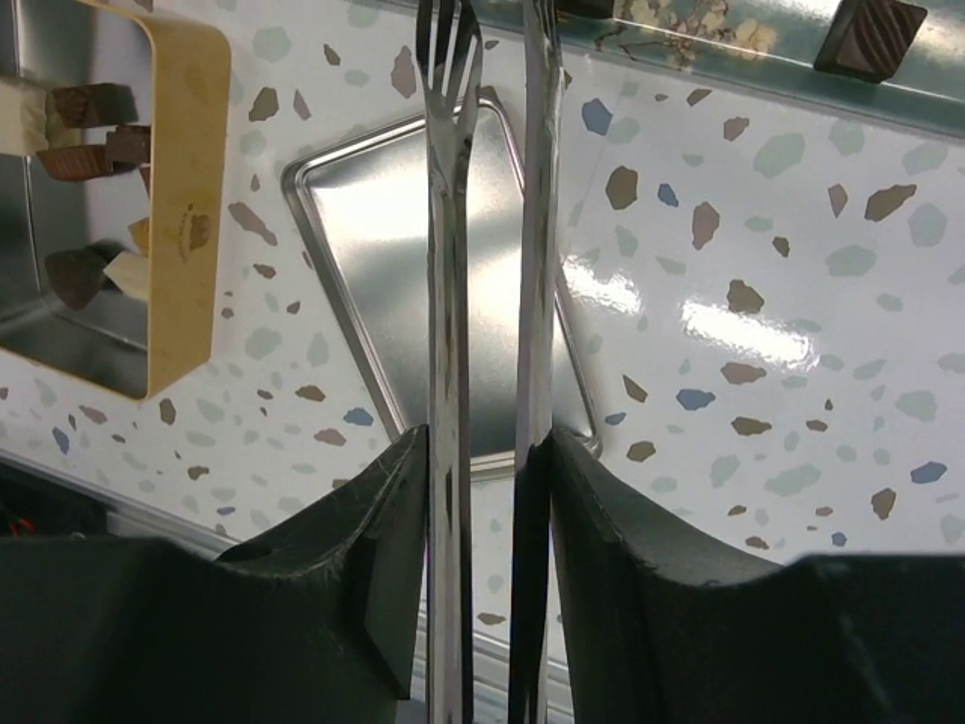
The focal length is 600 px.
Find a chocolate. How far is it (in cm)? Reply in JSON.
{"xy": [76, 162], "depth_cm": 29.4}
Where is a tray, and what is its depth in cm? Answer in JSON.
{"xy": [356, 196], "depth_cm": 29.6}
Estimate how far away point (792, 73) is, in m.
0.231
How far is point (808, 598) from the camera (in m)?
0.033
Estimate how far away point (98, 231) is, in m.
0.333
